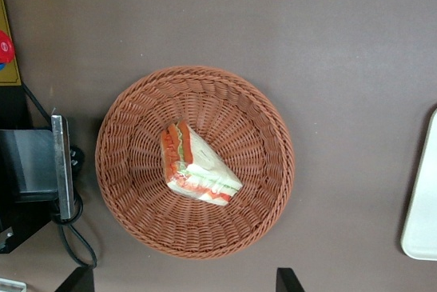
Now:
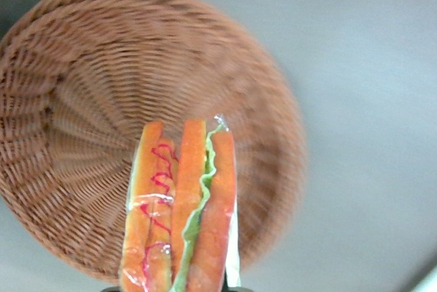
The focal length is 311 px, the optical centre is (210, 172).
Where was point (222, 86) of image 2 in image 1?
[224, 105]
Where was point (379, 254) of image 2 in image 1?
[373, 175]
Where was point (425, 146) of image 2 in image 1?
[361, 91]
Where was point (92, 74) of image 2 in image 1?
[148, 128]
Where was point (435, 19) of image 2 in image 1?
[325, 23]
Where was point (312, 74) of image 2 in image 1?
[272, 78]
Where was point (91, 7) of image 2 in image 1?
[143, 90]
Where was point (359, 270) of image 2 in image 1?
[365, 192]
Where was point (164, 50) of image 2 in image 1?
[185, 98]
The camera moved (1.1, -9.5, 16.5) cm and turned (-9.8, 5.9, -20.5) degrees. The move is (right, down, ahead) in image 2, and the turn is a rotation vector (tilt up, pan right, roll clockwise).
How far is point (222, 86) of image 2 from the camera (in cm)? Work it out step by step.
Match in image 1: (224, 105)
Lens distortion: small
Corrected for the turn = (224, 105) rotated by (9.8, -5.9, 20.5) degrees = (226, 52)
Shift in y = 52 - 86 = -34 px
Pixels from centre = 52 - 172 = -120 px
Depth = (focal length * move down - pixels from centre * move ahead) / shift = (311 * (-9.5) - (-120) * 16.5) / (-34) = (-2954.5 - (-1980)) / (-34) = -974.5 / (-34) = 28.7 cm
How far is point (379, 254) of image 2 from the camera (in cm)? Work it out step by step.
Match in image 1: (373, 175)
Lens distortion: small
Corrected for the turn = (373, 175) rotated by (9.8, -5.9, 20.5) degrees = (333, 173)
Shift in y = 173 - 254 = -81 px
Pixels from centre = 173 - 172 = 1 px
Depth = (focal length * move down - pixels from centre * move ahead) / shift = (311 * (-9.5) - 1 * 16.5) / (-81) = (-2954.5 - 16.5) / (-81) = -2971 / (-81) = 36.7 cm
